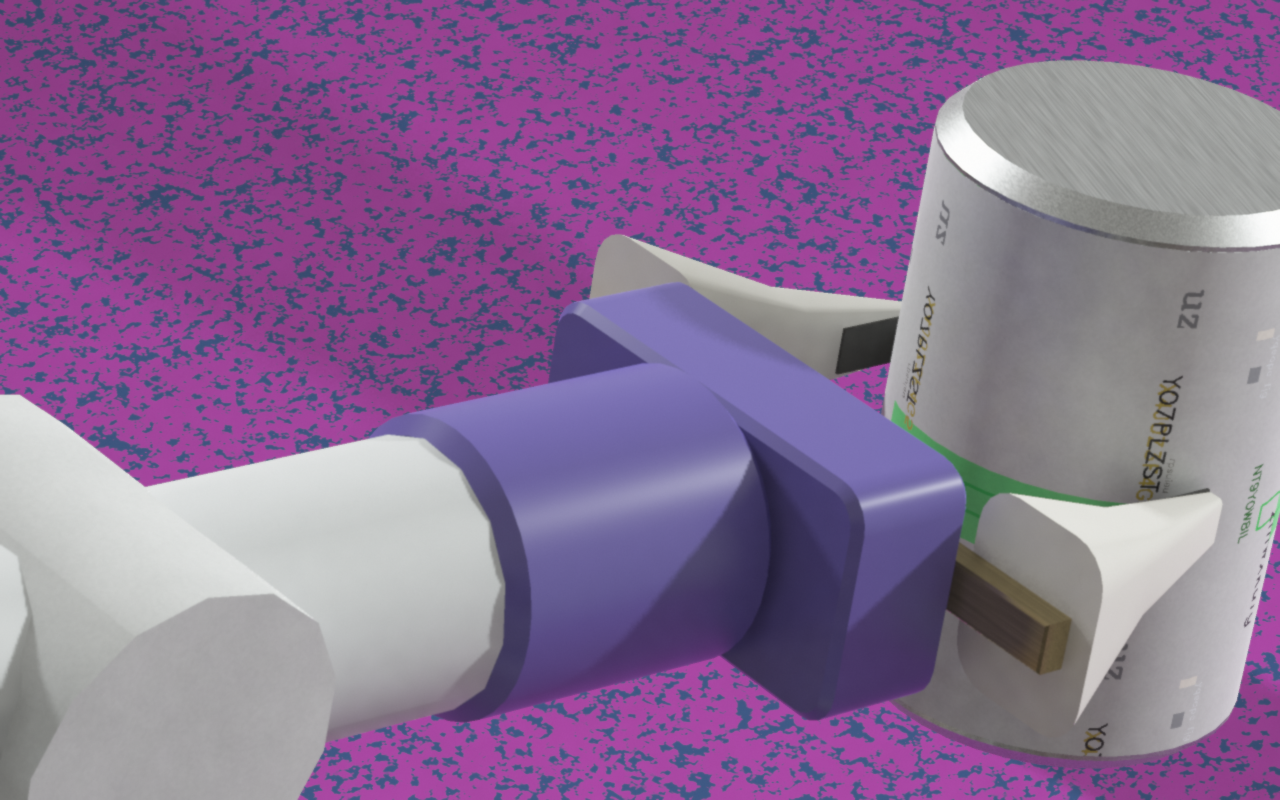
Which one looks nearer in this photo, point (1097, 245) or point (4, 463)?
point (4, 463)

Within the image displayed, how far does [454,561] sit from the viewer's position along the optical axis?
78.0cm

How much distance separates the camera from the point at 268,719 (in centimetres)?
75.1

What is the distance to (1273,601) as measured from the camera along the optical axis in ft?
8.47

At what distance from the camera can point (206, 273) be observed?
110.06 inches

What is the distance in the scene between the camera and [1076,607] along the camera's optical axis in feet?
2.66

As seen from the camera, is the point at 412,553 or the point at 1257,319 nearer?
the point at 412,553

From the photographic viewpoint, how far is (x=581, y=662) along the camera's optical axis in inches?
31.48

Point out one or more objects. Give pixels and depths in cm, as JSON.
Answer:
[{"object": "can", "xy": [1103, 363], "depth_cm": 84.8}]

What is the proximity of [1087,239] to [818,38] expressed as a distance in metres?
2.17

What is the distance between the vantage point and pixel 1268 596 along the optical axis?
258.4 cm

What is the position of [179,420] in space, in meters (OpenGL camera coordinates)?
(-0.250, -0.011, -2.687)

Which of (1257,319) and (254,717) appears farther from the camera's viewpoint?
(1257,319)

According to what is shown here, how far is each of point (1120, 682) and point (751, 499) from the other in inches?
3.89

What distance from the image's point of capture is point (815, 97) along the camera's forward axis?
2.95m

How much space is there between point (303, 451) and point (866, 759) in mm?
383

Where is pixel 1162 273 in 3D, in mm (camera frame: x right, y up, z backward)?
(89, 22, -841)

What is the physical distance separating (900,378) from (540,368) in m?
1.85
